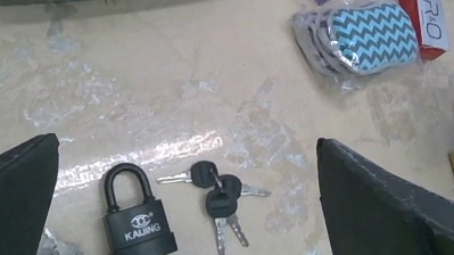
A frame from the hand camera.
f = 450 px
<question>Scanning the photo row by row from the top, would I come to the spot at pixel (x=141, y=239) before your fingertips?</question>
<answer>no</answer>
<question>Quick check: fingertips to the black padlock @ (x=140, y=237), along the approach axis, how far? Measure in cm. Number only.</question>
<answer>6.6</answer>
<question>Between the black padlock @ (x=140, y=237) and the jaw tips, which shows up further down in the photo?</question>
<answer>the black padlock @ (x=140, y=237)</answer>
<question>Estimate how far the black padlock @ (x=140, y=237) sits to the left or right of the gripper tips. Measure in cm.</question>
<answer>5.0 to the left</answer>
